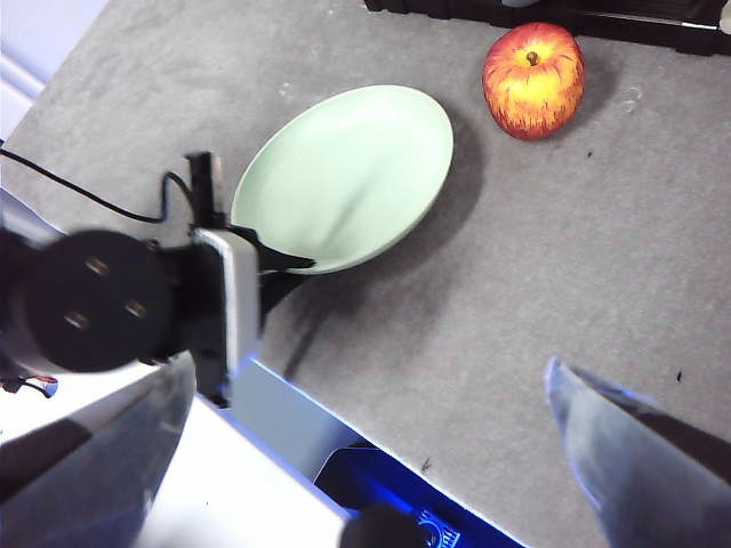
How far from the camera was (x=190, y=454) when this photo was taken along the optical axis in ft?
1.356

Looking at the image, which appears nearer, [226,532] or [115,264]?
[115,264]

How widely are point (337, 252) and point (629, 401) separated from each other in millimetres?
325

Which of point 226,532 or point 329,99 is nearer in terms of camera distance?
point 226,532

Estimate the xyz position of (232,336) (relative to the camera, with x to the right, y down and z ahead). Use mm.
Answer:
(-73, 33, 263)

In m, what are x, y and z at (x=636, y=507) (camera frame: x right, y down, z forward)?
(0.050, 0.045, 0.099)

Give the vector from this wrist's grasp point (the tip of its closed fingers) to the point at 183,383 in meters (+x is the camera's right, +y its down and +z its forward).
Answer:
(-0.045, 0.000, -0.013)

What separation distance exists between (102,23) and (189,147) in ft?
1.190

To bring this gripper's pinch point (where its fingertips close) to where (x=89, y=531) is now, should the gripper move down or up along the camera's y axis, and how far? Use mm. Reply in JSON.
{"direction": "down", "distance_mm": 19}

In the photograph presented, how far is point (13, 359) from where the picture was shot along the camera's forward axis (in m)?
0.234

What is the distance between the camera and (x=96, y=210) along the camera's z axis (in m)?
0.592

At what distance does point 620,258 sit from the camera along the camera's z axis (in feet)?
1.106

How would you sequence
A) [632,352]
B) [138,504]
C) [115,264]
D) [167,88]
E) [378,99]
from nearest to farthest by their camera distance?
[138,504] < [115,264] < [632,352] < [378,99] < [167,88]

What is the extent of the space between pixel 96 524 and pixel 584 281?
12.39 inches

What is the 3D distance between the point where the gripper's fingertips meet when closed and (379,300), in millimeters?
264

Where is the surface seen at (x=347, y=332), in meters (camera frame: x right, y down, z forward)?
(-0.021, 0.047, 0.399)

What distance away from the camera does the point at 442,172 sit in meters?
0.382

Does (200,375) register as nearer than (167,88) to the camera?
Yes

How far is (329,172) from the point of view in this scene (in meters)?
0.460

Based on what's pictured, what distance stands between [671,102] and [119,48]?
2.254ft

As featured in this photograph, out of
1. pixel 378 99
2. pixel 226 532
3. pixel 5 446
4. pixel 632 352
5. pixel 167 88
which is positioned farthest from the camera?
pixel 167 88

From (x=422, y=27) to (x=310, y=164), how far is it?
0.171m

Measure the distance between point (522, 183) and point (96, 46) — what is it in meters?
0.674

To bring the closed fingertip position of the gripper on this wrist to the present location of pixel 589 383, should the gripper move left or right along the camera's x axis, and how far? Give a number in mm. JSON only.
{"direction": "right", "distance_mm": 49}

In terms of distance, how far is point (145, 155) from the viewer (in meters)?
0.595

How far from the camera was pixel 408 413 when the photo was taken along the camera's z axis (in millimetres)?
355

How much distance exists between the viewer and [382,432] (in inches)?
14.09
